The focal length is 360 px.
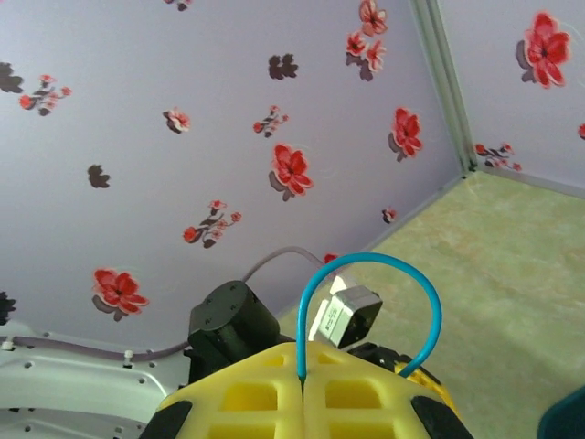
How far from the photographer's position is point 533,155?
683 millimetres

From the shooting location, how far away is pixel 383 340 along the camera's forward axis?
57.1 cm

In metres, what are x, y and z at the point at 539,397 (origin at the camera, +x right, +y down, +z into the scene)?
(0.287, 0.207, 0.412)

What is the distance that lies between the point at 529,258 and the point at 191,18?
0.657 m

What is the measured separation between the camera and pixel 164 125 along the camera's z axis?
1.967 ft

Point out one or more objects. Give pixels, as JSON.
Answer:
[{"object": "teal cable", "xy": [380, 259]}]

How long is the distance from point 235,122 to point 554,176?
1.995 feet

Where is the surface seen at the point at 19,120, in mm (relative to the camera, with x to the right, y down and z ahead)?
(-412, -149, 526)

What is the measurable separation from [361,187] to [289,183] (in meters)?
0.170

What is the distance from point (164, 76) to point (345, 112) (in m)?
0.340

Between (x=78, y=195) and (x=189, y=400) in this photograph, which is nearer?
(x=189, y=400)

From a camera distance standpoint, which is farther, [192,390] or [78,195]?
[78,195]

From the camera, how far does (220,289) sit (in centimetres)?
34.3

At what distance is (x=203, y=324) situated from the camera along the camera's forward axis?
314 mm

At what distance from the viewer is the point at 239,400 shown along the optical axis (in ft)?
0.239

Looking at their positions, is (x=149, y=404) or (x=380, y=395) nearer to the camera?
(x=380, y=395)

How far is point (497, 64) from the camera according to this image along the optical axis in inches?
25.00

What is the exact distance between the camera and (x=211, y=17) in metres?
0.571
